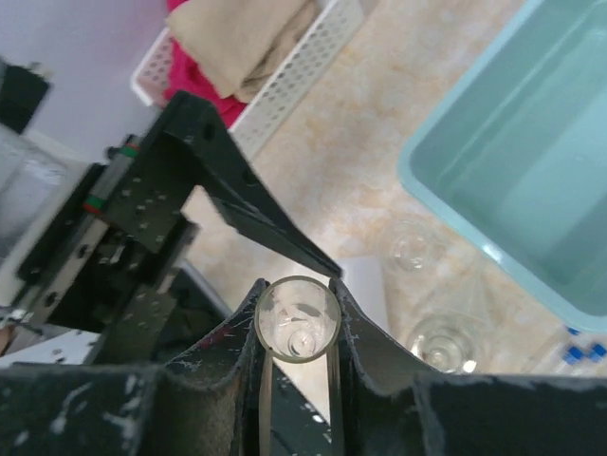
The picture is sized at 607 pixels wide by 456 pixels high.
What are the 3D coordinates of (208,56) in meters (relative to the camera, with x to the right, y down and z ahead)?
(-0.116, -0.209, 0.504)

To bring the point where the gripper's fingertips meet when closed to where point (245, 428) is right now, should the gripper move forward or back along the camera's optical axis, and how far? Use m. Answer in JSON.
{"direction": "back", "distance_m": 0.096}

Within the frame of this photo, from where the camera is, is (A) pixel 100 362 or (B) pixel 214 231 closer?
(A) pixel 100 362

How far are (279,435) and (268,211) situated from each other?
0.415 metres

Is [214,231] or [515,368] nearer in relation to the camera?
[515,368]

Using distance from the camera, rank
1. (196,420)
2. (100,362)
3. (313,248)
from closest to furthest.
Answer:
(196,420), (100,362), (313,248)

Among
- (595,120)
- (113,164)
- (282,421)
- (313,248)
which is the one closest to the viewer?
(113,164)

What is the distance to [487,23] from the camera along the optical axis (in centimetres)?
47.9

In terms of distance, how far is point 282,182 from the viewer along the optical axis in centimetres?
56.8

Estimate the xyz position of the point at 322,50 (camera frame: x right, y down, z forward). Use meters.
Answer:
(0.025, -0.227, 0.526)

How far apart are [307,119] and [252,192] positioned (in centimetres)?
39.3

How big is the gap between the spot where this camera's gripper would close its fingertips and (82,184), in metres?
0.090

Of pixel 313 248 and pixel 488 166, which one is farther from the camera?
pixel 488 166

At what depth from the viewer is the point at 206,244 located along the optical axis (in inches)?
23.94

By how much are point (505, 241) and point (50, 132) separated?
0.613m

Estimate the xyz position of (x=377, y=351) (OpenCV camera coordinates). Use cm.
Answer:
(1.5, 2.5, 8.4)

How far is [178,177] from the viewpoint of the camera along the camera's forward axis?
183 millimetres

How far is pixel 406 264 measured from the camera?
0.482m

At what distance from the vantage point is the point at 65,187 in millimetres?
144

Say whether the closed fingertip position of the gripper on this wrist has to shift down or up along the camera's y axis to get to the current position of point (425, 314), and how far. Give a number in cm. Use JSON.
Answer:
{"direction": "down", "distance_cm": 7.8}

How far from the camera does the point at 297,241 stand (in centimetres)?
21.4

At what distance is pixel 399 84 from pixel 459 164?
0.138 m

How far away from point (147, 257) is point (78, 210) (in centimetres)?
6.2

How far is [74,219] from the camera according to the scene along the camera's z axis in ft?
0.508

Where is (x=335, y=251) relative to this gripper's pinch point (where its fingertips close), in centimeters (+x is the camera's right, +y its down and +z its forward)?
(4.0, 0.8, 37.3)

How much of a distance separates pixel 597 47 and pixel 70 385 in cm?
55.0

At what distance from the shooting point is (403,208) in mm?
493
